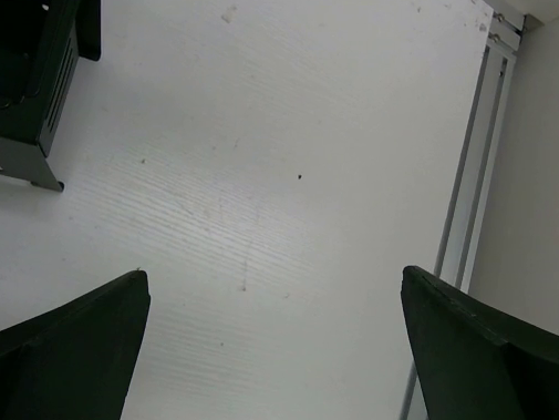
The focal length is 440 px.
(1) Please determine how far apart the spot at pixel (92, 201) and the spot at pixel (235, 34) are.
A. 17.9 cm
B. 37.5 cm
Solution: A.
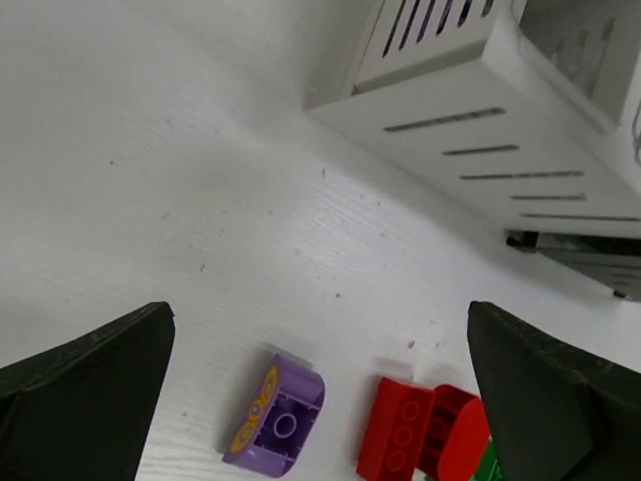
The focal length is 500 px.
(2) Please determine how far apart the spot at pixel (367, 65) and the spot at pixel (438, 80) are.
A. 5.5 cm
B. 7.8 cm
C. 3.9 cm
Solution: B.
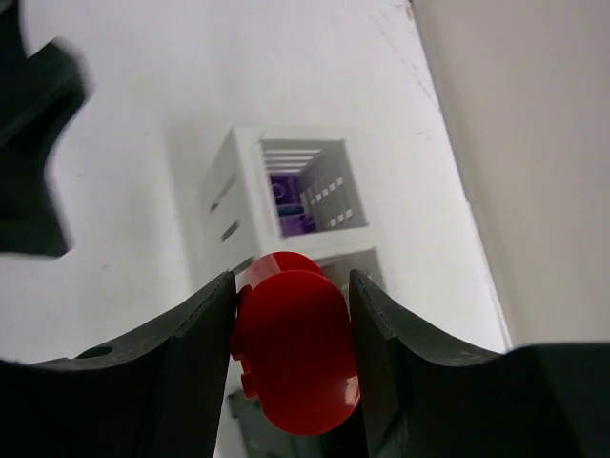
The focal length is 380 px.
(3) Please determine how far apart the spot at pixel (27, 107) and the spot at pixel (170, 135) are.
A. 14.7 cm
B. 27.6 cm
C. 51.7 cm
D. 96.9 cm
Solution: B.
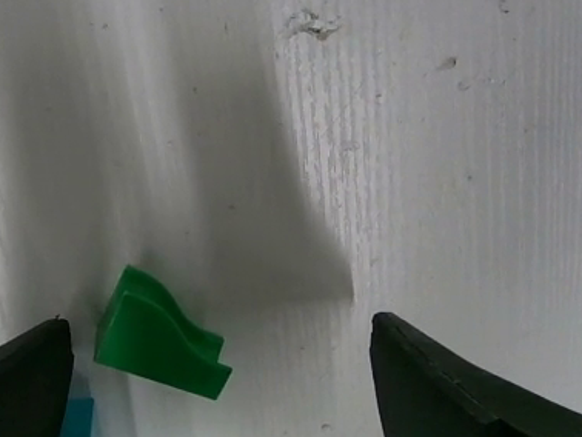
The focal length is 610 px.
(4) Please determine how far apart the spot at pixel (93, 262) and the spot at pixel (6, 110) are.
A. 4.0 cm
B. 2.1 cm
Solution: A.
